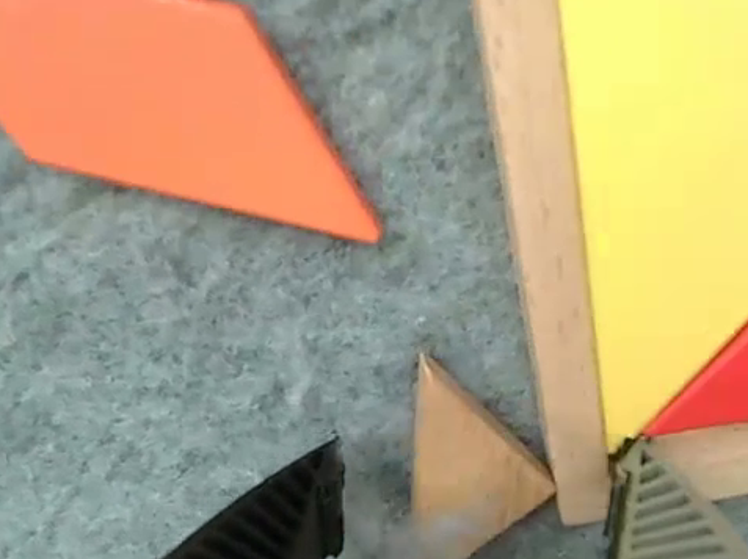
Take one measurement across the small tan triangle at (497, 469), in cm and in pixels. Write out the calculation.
True size: about 2.3 cm
Endpoints: (413, 469), (548, 469)
Size in pixels = 548 - 413 = 135 px
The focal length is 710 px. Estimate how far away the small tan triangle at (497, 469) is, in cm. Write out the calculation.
Distance = focal length * true size / size in pixels = 710 * 2.3 / 135 = 12.1 cm
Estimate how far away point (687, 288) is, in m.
0.101
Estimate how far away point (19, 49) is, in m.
0.087
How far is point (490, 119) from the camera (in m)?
0.099
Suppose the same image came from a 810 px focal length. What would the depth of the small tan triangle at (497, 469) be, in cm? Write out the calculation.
Distance = focal length * true size / size in pixels = 810 * 2.3 / 135 = 13.8 cm
